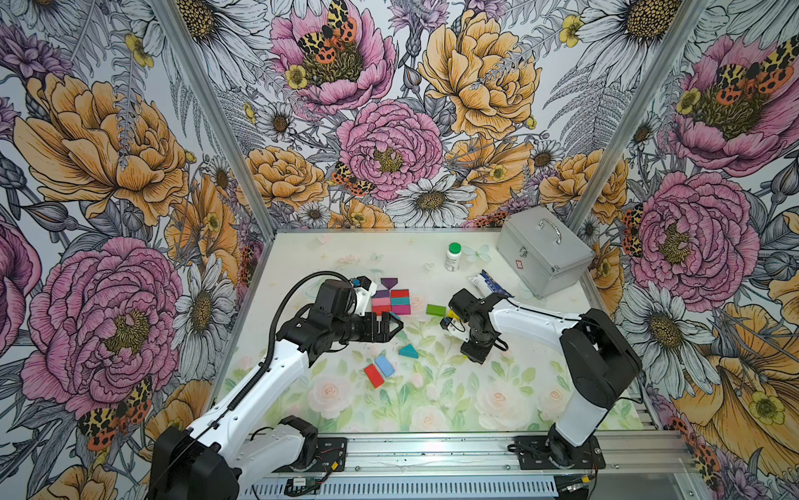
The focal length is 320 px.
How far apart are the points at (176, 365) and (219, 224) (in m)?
0.403
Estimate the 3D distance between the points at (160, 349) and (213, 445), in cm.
44.8
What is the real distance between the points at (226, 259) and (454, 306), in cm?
72.3
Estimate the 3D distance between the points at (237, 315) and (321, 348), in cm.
63.8
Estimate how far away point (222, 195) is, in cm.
96.3
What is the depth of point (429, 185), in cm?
112.3
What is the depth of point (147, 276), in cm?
68.6
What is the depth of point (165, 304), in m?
0.733
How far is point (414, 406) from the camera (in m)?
0.831
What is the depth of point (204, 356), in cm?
88.0
